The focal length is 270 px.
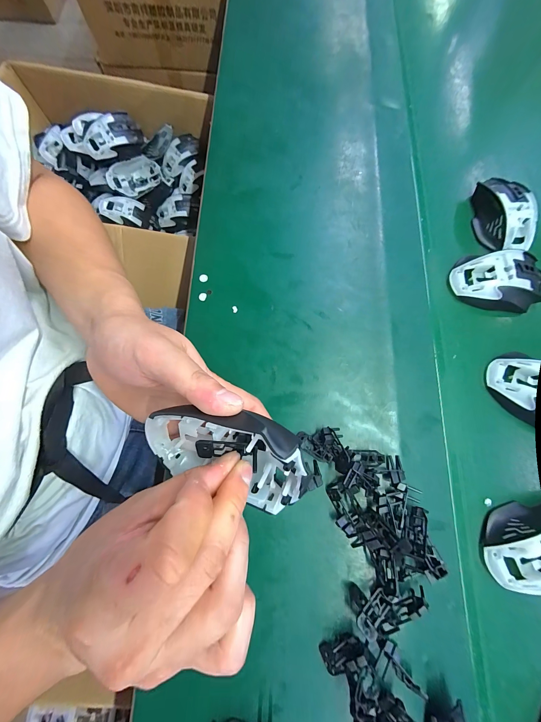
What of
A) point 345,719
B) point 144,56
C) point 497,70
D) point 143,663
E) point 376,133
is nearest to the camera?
point 143,663

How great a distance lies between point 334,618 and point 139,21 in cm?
138.1

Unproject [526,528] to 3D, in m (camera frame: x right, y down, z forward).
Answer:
(0.243, 0.159, 0.247)

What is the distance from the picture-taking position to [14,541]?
292 mm

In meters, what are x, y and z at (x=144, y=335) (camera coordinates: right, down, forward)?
(-0.081, -0.016, 0.173)

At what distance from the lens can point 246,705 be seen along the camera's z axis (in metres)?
0.234

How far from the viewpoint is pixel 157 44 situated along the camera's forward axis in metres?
0.823

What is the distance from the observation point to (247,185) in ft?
1.232

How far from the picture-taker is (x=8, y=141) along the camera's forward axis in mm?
243

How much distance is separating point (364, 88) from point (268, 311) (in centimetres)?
41.1

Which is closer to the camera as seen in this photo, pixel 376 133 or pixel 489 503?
pixel 489 503

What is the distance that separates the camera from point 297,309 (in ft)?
1.082

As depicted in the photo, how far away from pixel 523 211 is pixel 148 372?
466 mm

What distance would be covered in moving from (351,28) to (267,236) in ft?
1.439

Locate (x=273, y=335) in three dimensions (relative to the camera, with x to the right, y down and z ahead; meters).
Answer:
(0.004, -0.031, 0.323)

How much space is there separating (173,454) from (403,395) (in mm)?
246

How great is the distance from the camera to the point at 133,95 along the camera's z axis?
0.603 meters

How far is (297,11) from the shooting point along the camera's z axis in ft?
1.501

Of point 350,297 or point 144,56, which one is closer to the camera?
point 350,297

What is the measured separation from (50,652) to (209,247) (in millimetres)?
381

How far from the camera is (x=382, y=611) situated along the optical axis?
9.31 inches

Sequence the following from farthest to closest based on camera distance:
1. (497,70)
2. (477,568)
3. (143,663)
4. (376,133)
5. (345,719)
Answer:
1. (497,70)
2. (376,133)
3. (477,568)
4. (345,719)
5. (143,663)
